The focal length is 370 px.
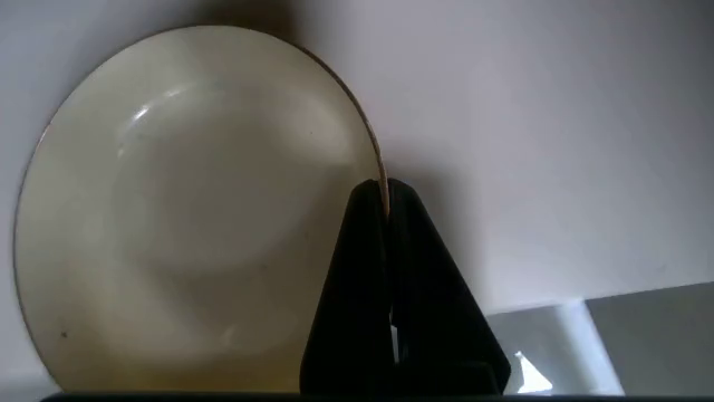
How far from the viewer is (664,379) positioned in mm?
302

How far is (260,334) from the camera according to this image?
16.4 cm

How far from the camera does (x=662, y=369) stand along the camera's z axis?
29.7cm

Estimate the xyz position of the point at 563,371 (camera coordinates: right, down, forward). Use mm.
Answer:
(301, 245, 512)

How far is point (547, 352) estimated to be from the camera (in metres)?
0.516

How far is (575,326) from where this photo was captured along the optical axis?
20.06 inches

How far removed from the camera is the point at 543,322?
51.9 cm

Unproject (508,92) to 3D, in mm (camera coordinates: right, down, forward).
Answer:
(75, -52, 176)

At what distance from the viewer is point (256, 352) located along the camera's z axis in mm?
164

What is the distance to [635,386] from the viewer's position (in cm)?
35.8

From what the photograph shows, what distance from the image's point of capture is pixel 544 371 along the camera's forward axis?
0.516 meters
